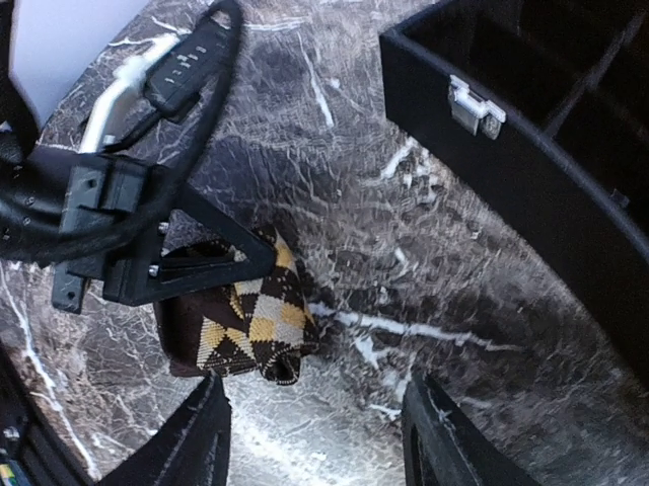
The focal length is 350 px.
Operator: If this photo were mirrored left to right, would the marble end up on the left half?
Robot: Yes
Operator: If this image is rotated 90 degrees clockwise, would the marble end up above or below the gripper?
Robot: Below
